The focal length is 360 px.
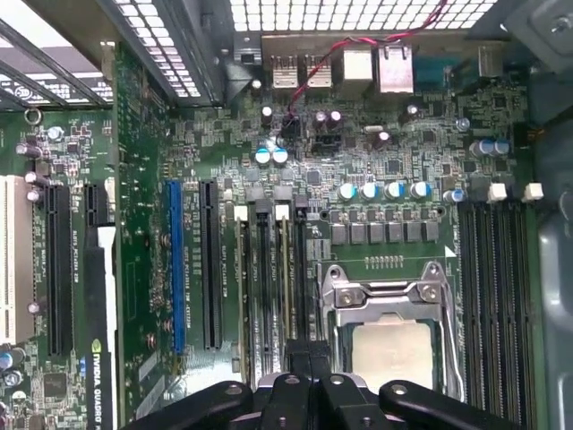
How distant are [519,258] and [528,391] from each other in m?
0.076

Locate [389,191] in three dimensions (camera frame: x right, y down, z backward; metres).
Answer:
(0.057, -0.015, -0.194)

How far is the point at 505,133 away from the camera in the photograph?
0.206 metres

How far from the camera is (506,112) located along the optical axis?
206 millimetres

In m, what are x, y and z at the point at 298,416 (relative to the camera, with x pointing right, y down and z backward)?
(0.003, 0.051, -0.091)

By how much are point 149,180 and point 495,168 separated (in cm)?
18.9

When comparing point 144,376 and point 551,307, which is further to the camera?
point 551,307

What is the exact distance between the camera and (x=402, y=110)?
0.658ft

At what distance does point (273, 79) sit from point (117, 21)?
87mm

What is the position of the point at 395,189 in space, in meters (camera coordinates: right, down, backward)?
(0.060, -0.016, -0.193)

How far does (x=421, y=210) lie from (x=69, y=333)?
20.6 centimetres

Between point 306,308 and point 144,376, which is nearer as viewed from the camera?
point 144,376

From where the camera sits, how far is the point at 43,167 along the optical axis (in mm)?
192

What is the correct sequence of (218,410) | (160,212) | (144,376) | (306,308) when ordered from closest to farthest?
(218,410)
(144,376)
(160,212)
(306,308)

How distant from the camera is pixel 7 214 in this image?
0.179 metres

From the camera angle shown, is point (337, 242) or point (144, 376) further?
point (337, 242)

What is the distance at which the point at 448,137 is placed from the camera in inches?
8.02

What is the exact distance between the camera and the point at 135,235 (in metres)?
0.138

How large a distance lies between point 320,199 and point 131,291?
10.9 cm

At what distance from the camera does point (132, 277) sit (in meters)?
0.135

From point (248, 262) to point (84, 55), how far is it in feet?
0.396

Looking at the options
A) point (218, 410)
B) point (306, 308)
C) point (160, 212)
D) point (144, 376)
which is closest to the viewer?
point (218, 410)

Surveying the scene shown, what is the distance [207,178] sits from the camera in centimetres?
19.8
